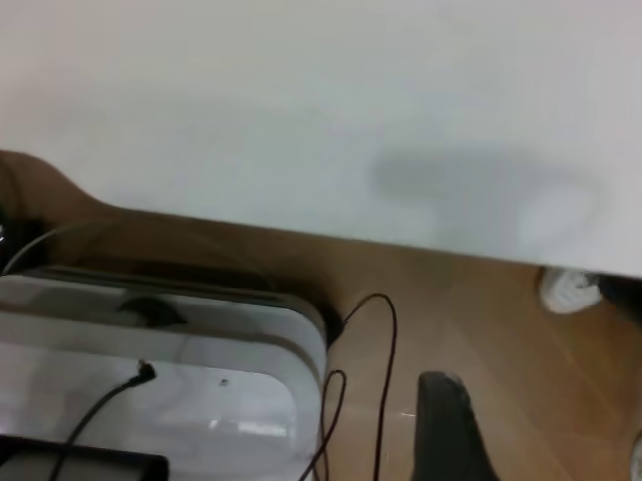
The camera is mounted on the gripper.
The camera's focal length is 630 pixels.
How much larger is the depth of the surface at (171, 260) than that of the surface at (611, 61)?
822 millimeters
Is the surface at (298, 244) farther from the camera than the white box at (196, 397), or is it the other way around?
The surface at (298, 244)
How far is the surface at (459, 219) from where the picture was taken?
395 millimeters
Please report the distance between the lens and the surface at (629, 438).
1237 millimeters
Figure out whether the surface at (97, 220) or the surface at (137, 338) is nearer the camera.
The surface at (137, 338)
